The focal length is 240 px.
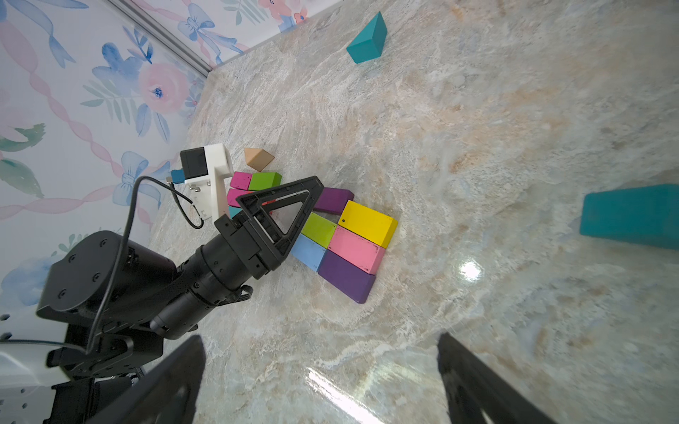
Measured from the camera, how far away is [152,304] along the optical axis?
0.690 feet

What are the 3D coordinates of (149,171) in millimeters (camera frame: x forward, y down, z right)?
(697, -112, -511)

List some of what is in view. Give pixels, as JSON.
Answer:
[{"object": "teal block", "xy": [632, 216]}]

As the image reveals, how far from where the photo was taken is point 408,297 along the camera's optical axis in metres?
0.23

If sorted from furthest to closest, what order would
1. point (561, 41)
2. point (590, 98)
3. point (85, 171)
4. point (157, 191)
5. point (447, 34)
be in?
point (157, 191)
point (85, 171)
point (447, 34)
point (561, 41)
point (590, 98)

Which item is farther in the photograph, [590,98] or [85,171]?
[85,171]

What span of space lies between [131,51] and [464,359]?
0.92m

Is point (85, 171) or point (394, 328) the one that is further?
point (85, 171)

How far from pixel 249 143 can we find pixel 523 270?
45.6cm

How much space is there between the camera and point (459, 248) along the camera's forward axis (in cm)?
21.5

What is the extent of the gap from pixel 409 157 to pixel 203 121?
23.66 inches

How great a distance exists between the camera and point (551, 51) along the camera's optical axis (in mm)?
216

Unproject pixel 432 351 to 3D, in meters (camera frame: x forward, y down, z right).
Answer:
(0.206, 0.113, 0.094)

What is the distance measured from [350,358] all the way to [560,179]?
0.24m

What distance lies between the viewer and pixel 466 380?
0.253 ft

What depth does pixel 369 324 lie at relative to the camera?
0.24m

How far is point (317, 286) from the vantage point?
293 mm

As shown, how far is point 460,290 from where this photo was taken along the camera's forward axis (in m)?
0.21
